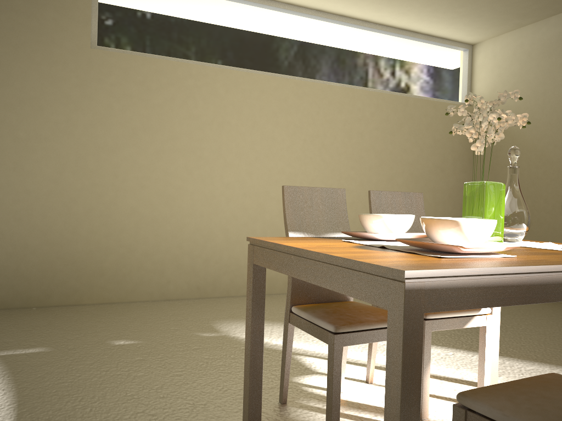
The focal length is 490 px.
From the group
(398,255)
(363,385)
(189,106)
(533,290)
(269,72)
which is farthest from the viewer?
(269,72)

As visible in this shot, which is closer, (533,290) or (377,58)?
(533,290)

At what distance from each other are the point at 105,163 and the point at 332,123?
2.34 meters

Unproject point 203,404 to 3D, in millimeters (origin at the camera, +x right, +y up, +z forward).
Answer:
(-353, -889, 2230)

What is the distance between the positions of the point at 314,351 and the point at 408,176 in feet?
10.2

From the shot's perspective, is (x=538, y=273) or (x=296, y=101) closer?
(x=538, y=273)

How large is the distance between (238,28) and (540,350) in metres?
3.83

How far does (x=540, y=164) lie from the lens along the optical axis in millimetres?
5213

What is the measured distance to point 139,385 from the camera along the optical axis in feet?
7.97

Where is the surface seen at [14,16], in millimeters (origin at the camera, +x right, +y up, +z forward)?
(-2140, 1563, 3909)

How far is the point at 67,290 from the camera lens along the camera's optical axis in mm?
4128

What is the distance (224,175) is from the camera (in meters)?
4.69

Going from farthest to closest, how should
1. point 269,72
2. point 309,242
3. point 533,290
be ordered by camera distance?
point 269,72 → point 309,242 → point 533,290

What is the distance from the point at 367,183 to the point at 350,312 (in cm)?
350

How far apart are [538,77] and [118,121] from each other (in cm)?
438

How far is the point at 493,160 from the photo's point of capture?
228 inches

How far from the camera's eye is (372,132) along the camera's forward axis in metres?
5.39

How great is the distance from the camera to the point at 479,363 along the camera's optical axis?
2309 mm

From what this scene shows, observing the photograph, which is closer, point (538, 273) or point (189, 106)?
point (538, 273)

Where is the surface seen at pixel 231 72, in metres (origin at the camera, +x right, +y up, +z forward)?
(-0.47, 1.33, 4.69)

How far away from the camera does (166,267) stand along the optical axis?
4.48 meters

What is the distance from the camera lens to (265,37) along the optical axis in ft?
16.2

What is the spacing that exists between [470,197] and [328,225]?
69cm
